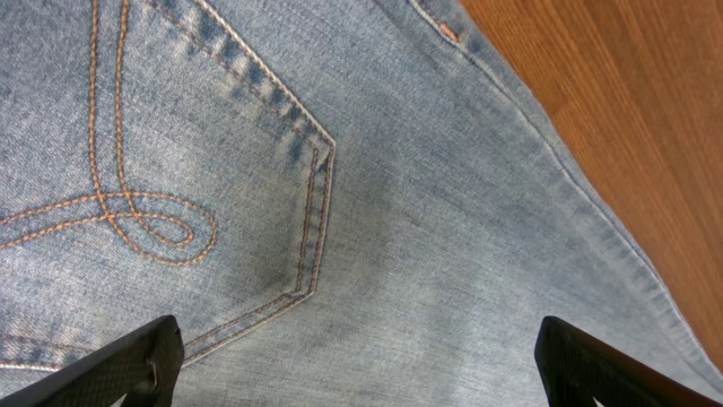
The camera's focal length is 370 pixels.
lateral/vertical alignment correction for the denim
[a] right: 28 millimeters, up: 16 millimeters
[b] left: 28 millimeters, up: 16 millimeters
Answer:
[b] left: 28 millimeters, up: 16 millimeters
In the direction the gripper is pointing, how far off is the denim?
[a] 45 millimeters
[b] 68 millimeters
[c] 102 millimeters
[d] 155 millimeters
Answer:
[b] 68 millimeters
